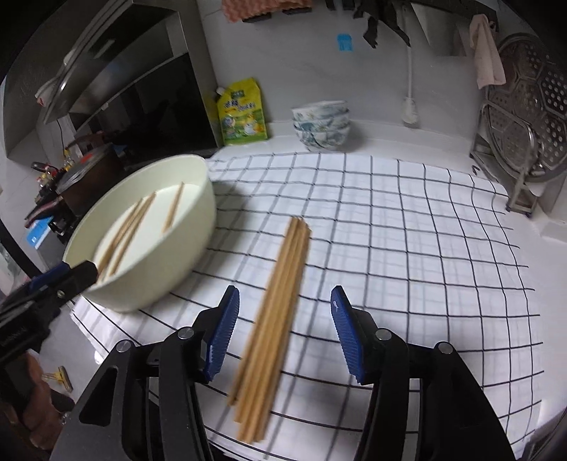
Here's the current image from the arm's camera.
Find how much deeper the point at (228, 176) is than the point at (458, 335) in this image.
Roughly 26.0 centimeters.
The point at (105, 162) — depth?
I'd say 34.0 centimeters.
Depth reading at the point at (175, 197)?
The point at (175, 197) sits about 34.4 centimeters away.
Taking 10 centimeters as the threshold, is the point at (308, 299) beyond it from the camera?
Yes
